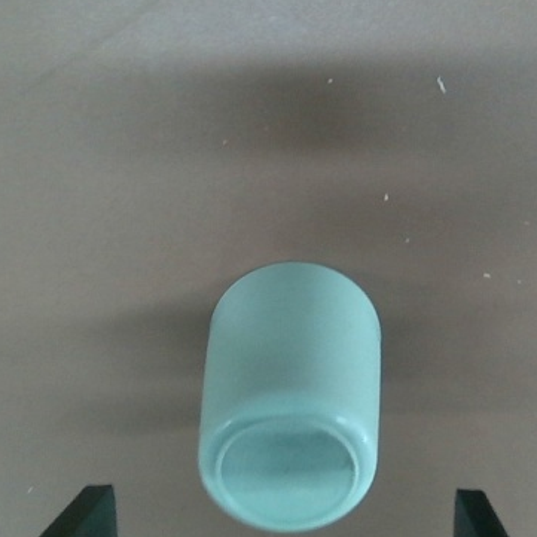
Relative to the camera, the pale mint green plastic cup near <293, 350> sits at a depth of 7.6 inches.
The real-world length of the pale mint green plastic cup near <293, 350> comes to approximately 4.0 inches.
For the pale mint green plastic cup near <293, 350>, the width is 2.4 inches.
